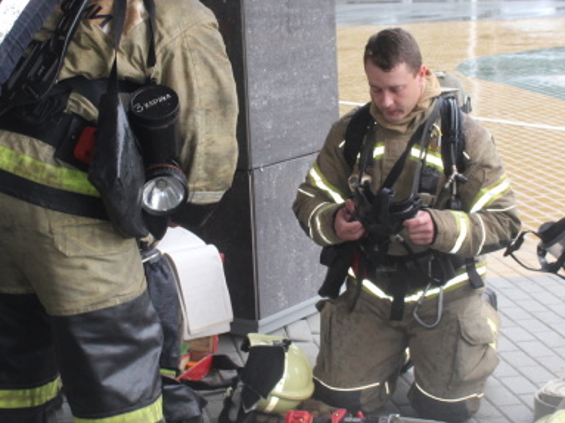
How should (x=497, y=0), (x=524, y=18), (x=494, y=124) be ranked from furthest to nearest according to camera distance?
(x=497, y=0) > (x=524, y=18) > (x=494, y=124)

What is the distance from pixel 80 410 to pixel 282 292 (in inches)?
95.1

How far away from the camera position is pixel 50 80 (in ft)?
11.5

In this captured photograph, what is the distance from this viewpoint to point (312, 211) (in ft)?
15.7

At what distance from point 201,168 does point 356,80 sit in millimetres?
11836

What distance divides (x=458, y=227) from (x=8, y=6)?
1877 mm

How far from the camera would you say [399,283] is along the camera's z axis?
4806 mm

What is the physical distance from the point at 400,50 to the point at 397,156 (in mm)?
448

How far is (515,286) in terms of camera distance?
6732 mm

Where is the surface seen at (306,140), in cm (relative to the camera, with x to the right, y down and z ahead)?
(12, -35, 614)

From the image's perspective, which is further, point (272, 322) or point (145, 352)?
point (272, 322)

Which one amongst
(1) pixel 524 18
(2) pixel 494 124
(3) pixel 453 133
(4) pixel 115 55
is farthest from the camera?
(1) pixel 524 18

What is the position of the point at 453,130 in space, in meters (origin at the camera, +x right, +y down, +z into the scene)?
(0.65, -0.31, 4.64)

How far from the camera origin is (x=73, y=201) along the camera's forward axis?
11.8 ft

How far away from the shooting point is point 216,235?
19.6 feet

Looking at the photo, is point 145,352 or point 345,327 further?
point 345,327

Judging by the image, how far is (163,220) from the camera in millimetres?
3680

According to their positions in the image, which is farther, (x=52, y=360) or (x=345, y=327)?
(x=345, y=327)

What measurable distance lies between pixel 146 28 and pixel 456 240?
5.02ft

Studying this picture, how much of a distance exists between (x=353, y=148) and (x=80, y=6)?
5.11 ft

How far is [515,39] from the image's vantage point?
66.7 feet

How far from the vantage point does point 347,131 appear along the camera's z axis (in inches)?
191

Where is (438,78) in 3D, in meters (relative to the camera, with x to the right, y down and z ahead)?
(0.67, -0.57, 5.25)
